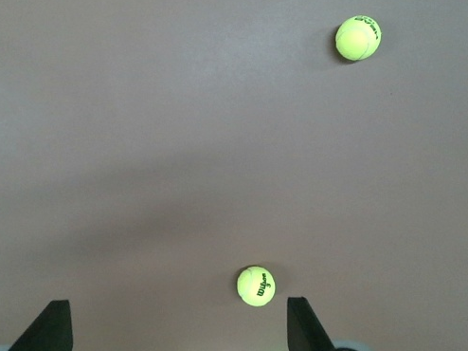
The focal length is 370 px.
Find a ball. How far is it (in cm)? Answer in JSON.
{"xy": [358, 35], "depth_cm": 55.5}
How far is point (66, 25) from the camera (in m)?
0.602
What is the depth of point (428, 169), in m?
0.653
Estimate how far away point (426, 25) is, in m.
0.602
